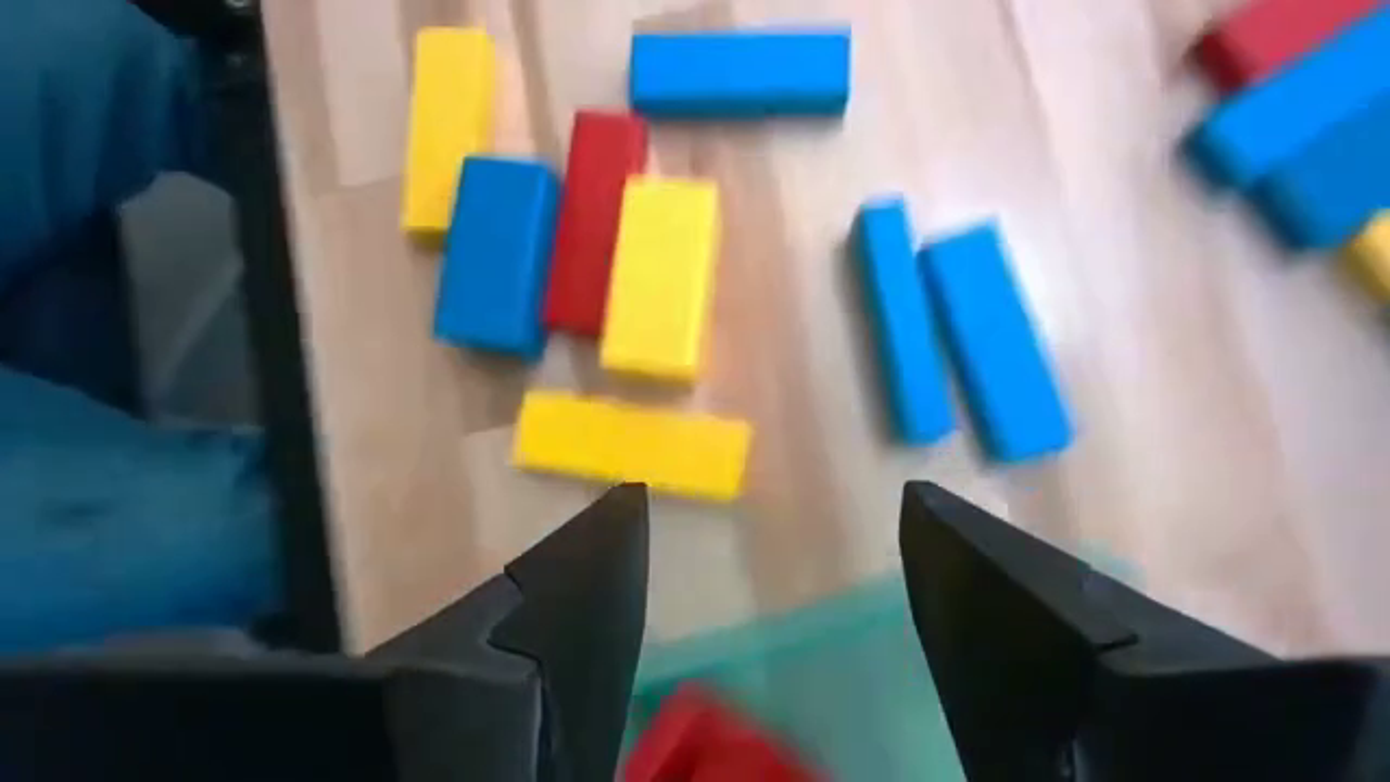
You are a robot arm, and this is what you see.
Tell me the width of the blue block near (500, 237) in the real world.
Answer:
0.03m
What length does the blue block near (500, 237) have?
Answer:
0.06m
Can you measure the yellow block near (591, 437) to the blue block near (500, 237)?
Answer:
0.07m
